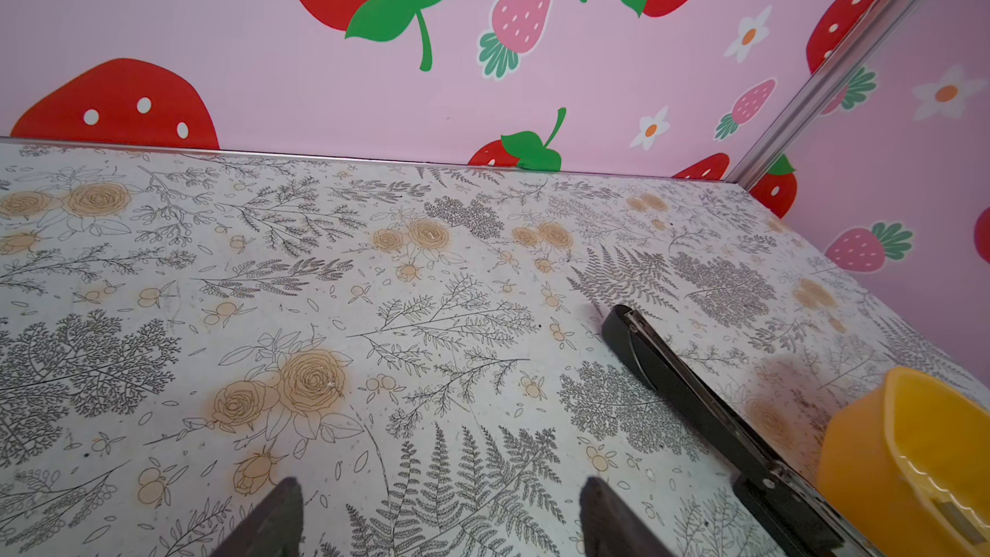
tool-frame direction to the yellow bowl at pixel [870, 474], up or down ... down
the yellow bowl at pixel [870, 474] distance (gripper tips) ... 30 centimetres
